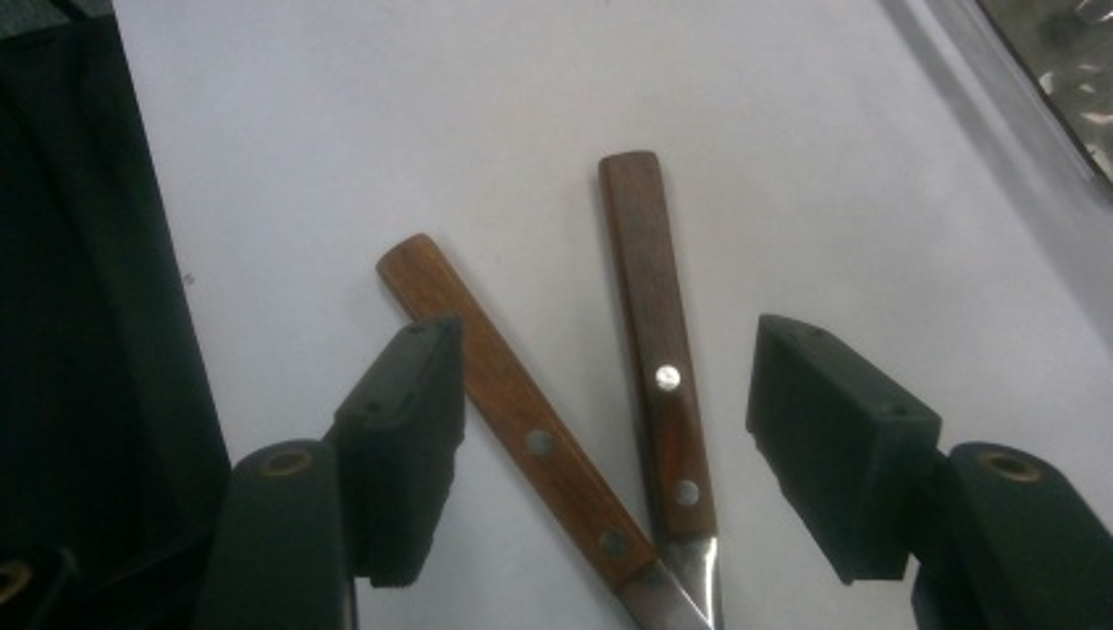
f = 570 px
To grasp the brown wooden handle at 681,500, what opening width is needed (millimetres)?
About 14 millimetres, judging by the image.

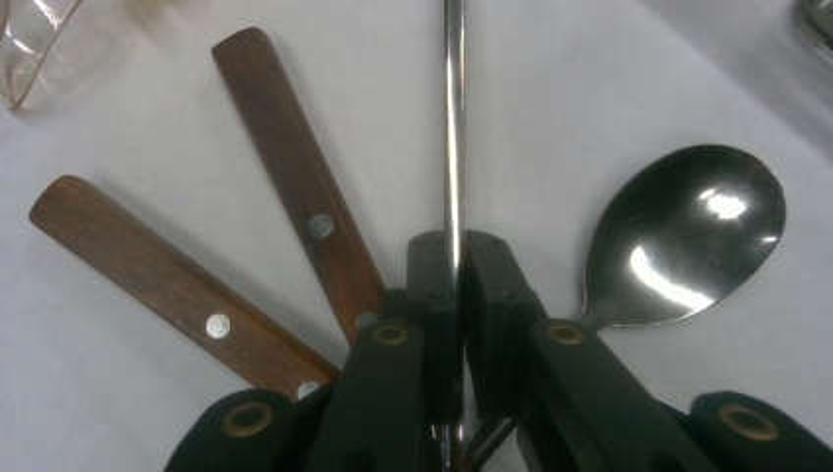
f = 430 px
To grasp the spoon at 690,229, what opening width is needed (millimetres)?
About 35 millimetres, judging by the image.

